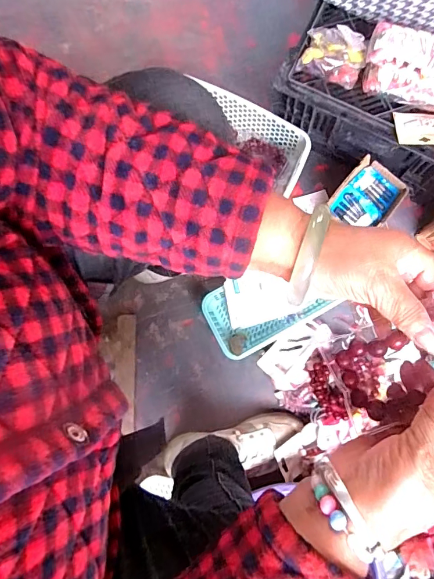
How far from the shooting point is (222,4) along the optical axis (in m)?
0.86

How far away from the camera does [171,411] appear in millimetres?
777

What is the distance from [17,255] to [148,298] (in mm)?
538

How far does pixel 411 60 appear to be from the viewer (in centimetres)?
52.3

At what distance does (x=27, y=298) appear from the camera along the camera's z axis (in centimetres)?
23.9

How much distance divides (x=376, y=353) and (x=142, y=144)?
0.22 meters

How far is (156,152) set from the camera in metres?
0.26

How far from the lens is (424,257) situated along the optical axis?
250mm

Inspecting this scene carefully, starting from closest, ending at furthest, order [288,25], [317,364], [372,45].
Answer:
[372,45], [317,364], [288,25]

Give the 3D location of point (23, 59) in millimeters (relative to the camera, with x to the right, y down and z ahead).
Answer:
(-114, -144, 261)

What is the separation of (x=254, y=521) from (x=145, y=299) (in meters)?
0.57

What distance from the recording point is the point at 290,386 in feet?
2.33

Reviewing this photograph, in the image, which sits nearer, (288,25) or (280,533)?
(280,533)

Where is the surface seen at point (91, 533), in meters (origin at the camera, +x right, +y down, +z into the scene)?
(-0.068, 0.140, 0.263)

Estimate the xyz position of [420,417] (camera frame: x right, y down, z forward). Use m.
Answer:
(0.131, 0.080, 0.238)

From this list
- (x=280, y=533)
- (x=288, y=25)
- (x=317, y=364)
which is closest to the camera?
(x=280, y=533)

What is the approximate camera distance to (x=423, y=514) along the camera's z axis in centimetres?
22.3

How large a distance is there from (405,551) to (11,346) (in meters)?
0.77

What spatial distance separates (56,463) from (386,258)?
0.696ft

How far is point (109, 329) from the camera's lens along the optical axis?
786 mm

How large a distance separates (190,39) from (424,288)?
0.83m

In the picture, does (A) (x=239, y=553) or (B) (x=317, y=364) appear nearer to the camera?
(A) (x=239, y=553)
